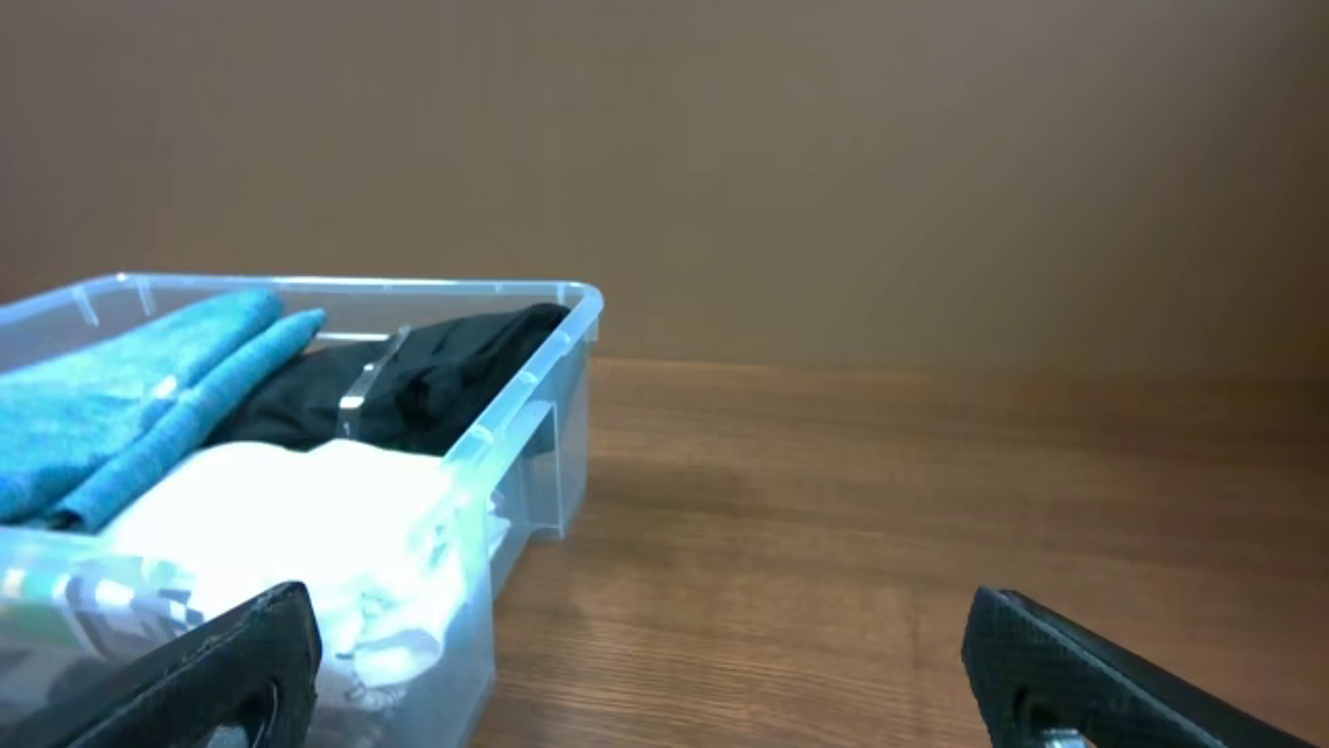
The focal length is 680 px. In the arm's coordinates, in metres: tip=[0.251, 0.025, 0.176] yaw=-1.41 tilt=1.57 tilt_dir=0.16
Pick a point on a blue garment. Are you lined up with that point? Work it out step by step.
Blue garment: at (109, 408)
Spot straight below the gripper: below the picture
Gap right in the picture ≈ -0.287 m
Gap up in the picture ≈ 0.229 m
Picture right, in the arm's axes = (cos(yaw), sin(yaw)) = (cos(-1.41), sin(-1.41)) = (0.160, -0.987)
Picture up, in the arm's axes = (-sin(yaw), cos(yaw)) = (0.987, 0.160)
Move = gap right × picture right + gap up × picture up = -0.287 × (0.160, -0.987) + 0.229 × (0.987, 0.160) = (0.180, 0.320) m
Goal = tip + move = (0.251, 0.025) + (0.180, 0.320) = (0.431, 0.345) m
Length of the move = √(0.180² + 0.320²) = 0.367 m
Lined up (within 0.02 m)? 0.367 ≥ 0.02, so no
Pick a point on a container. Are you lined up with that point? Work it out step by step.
Container: at (520, 426)
Spot straight below the gripper: below the picture
Gap right in the picture ≈ -0.064 m
Gap up in the picture ≈ 0.185 m
Picture right, in the arm's axes = (cos(yaw), sin(yaw)) = (cos(-1.41), sin(-1.41)) = (0.160, -0.987)
Picture up, in the arm's axes = (-sin(yaw), cos(yaw)) = (0.987, 0.160)
Move = gap right × picture right + gap up × picture up = -0.064 × (0.160, -0.987) + 0.185 × (0.987, 0.160) = (0.172, 0.093) m
Goal = tip + move = (0.251, 0.025) + (0.172, 0.093) = (0.423, 0.118) m
Length of the move = √(0.172² + 0.093²) = 0.196 m
Lined up (within 0.02 m)? 0.196 ≥ 0.02, so no
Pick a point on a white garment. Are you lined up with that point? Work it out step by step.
White garment: at (339, 510)
Spot straight below the gripper: below the picture
Gap right in the picture ≈ -0.148 m
Gap up in the picture ≈ 0.174 m
Picture right, in the arm's axes = (cos(yaw), sin(yaw)) = (cos(-1.41), sin(-1.41)) = (0.160, -0.987)
Picture up, in the arm's axes = (-sin(yaw), cos(yaw)) = (0.987, 0.160)
Move = gap right × picture right + gap up × picture up = -0.148 × (0.160, -0.987) + 0.174 × (0.987, 0.160) = (0.148, 0.174) m
Goal = tip + move = (0.251, 0.025) + (0.148, 0.174) = (0.399, 0.199) m
Length of the move = √(0.148² + 0.174²) = 0.228 m
Lined up (within 0.02 m)? 0.228 ≥ 0.02, so no
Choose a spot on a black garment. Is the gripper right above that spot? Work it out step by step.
Black garment: at (459, 356)
Spot straight below the gripper: below the picture
Gap right in the picture ≈ -0.112 m
Gap up in the picture ≈ 0.260 m
Picture right, in the arm's axes = (cos(yaw), sin(yaw)) = (cos(-1.41), sin(-1.41)) = (0.160, -0.987)
Picture up, in the arm's axes = (-sin(yaw), cos(yaw)) = (0.987, 0.160)
Move = gap right × picture right + gap up × picture up = -0.112 × (0.160, -0.987) + 0.260 × (0.987, 0.160) = (0.239, 0.152) m
Goal = tip + move = (0.251, 0.025) + (0.239, 0.152) = (0.490, 0.177) m
Length of the move = √(0.239² + 0.152²) = 0.283 m
Lined up (within 0.02 m)? 0.283 ≥ 0.02, so no
